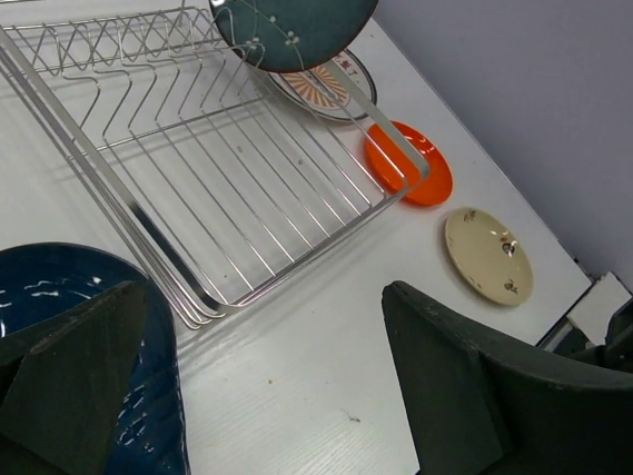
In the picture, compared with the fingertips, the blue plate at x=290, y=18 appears higher.
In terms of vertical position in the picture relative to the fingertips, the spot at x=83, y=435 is further down.
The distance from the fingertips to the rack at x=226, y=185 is 34.2 cm.
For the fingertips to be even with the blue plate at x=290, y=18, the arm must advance 40.1 cm.
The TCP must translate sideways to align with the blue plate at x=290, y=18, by 1.9 cm right.
